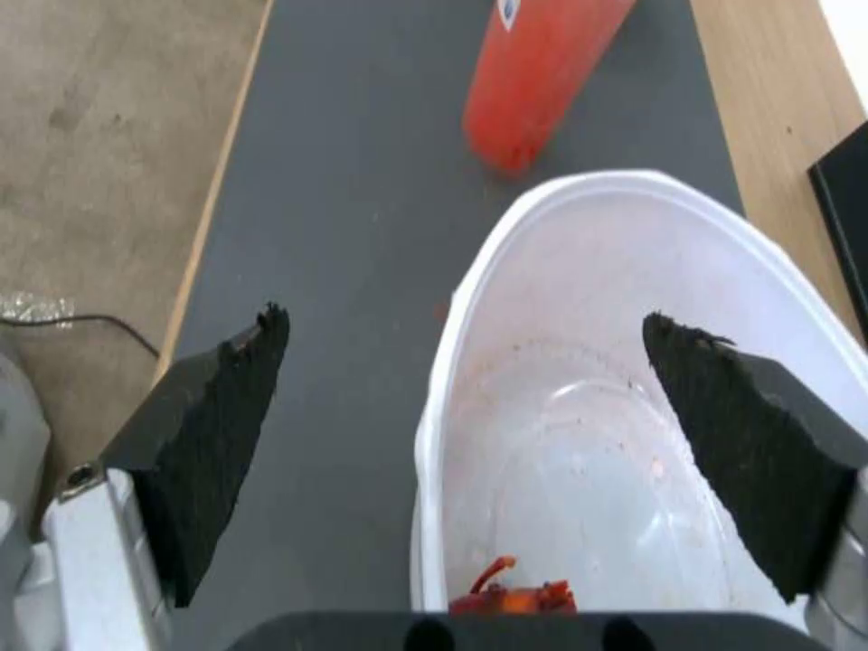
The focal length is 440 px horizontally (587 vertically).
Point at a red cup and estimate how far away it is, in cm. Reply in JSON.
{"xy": [542, 72], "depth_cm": 24.2}
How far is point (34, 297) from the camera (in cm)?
85.6
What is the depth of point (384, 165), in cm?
27.7
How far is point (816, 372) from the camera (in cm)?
19.8
